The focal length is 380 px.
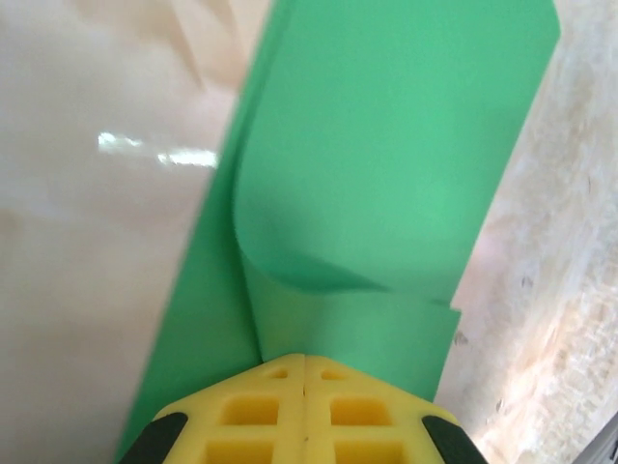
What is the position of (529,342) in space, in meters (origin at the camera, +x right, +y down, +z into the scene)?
(0.121, 0.057, 0.200)

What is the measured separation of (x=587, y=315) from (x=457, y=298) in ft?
0.628

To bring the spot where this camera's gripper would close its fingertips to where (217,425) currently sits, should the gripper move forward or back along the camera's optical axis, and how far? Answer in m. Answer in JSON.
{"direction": "back", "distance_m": 0.033}

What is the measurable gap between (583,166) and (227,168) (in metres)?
0.187

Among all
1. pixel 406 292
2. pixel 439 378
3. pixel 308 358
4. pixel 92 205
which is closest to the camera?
pixel 92 205

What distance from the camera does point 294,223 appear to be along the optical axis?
8.3 cm

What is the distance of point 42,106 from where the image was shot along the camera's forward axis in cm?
5.1

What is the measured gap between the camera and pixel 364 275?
0.102 m

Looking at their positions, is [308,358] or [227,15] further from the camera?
[308,358]

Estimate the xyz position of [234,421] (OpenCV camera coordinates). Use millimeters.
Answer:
(-13, 35, 72)

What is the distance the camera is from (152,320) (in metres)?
0.069

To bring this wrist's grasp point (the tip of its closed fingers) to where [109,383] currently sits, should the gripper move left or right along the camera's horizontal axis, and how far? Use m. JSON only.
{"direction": "left", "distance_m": 0.035}

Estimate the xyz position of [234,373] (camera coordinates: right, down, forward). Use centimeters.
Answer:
(-1.5, 3.0, 8.3)

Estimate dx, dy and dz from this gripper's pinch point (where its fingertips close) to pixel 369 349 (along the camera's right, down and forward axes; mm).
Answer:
(18, -2, 15)

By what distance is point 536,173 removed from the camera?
0.151 metres

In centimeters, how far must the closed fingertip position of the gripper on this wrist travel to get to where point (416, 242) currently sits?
5.0

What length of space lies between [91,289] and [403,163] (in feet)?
0.252

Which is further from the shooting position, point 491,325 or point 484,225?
point 491,325

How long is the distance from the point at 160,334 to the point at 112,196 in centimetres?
2.7

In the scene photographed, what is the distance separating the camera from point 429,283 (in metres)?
0.123

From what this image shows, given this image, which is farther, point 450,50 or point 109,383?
point 450,50

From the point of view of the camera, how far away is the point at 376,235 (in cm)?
10.0

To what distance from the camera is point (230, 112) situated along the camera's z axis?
0.222ft

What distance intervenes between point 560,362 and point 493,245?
16.6cm

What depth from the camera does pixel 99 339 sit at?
0.064m

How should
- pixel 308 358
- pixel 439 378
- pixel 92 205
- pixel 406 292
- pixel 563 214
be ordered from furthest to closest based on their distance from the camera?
pixel 563 214 → pixel 439 378 → pixel 406 292 → pixel 308 358 → pixel 92 205

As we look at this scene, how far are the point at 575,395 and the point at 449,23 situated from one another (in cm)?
33.2
